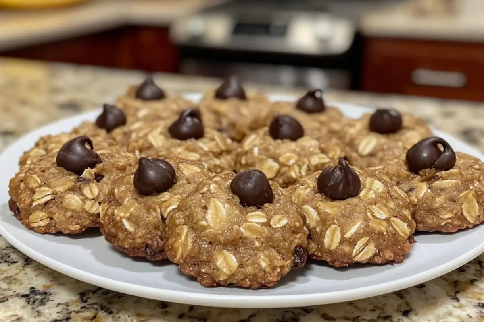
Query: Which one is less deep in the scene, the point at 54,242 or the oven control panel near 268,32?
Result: the point at 54,242
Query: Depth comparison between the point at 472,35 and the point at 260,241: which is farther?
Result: the point at 472,35
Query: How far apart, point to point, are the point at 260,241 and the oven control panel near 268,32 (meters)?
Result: approximately 1.72 m
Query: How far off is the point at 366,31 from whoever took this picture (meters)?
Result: approximately 3.14 m
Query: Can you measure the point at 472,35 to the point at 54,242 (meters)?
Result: approximately 1.89 m
